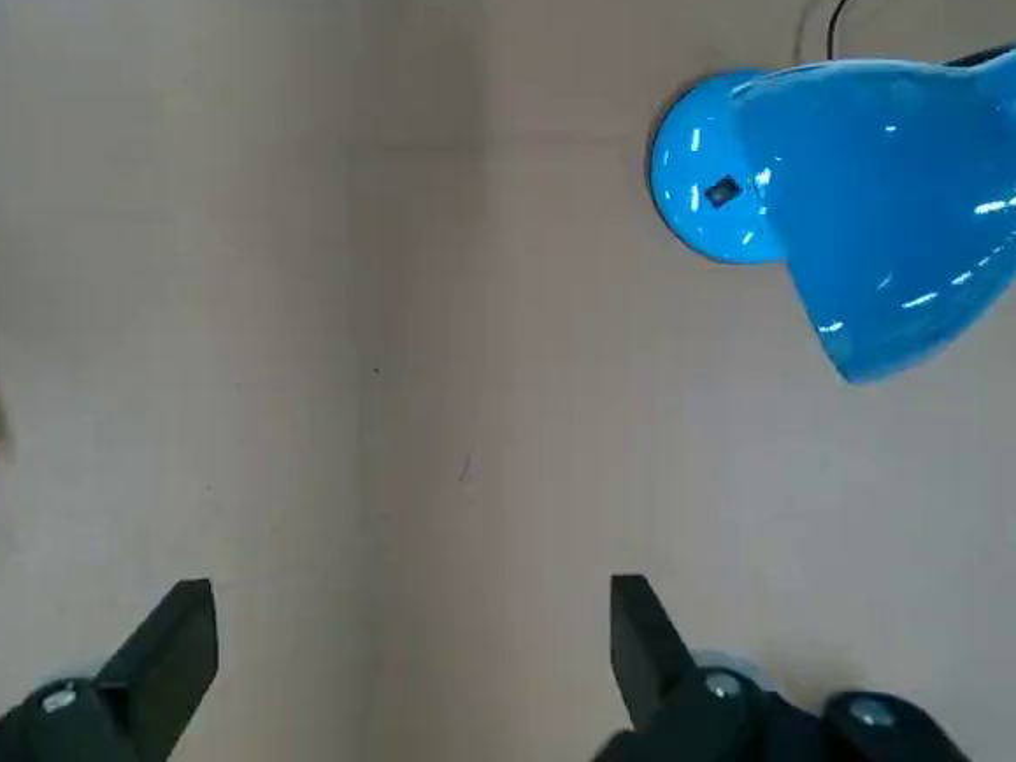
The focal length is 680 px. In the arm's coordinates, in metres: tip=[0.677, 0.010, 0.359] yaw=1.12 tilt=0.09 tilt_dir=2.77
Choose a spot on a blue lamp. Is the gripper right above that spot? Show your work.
Blue lamp: at (858, 172)
Where the gripper would land: (451, 404)
Gap right in the image ≈ 0.122 m
Gap up in the image ≈ 0.100 m
Image right, in the arm's axes = (cos(yaw), sin(yaw)) = (cos(1.12), sin(1.12)) = (0.436, 0.900)
Image up, in the arm's axes = (-sin(yaw), cos(yaw)) = (-0.900, 0.436)
Move = gap right * image right + gap up * image up = 0.122 * (0.436, 0.900) + 0.100 * (-0.900, 0.436) = (-0.037, 0.153) m
Goal = tip + move = (0.677, 0.010) + (-0.037, 0.153) = (0.640, 0.163) m
Distance to move = sqrt((-0.037)^2 + 0.153^2) = 0.157 m
Lined up (within 0.02 m)? 0.157 >= 0.02, so no
